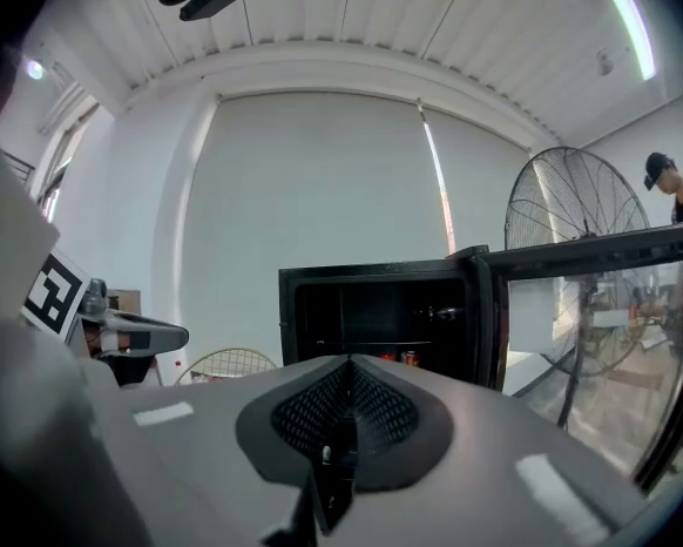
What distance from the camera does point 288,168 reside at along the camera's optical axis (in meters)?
1.005

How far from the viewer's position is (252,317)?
3.050 ft

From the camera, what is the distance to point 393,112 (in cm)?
112.5

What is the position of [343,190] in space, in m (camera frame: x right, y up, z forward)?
(0.008, 0.507, 1.024)

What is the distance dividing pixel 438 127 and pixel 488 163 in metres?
0.589

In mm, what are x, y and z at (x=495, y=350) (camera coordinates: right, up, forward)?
(241, -123, 212)

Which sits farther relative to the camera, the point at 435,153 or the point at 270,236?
the point at 435,153

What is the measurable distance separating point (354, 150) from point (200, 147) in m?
1.170

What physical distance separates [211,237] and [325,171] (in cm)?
81.2

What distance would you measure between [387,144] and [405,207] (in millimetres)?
510

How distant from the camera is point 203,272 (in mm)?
918

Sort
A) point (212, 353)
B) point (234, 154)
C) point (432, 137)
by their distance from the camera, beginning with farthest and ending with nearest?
1. point (432, 137)
2. point (234, 154)
3. point (212, 353)

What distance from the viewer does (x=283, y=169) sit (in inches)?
39.42

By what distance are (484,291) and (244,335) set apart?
3.556 feet

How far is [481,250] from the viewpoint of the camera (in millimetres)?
239

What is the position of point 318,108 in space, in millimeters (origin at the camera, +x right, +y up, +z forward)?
(-189, 1272, 1064)

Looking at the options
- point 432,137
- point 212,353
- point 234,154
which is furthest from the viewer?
point 432,137

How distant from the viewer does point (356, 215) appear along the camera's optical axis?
3.347 ft

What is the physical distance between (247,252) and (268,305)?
0.325m

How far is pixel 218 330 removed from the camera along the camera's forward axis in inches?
35.62

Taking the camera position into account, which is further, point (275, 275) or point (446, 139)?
point (446, 139)

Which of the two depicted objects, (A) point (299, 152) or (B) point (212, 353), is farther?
(A) point (299, 152)

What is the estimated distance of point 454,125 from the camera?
1.186m
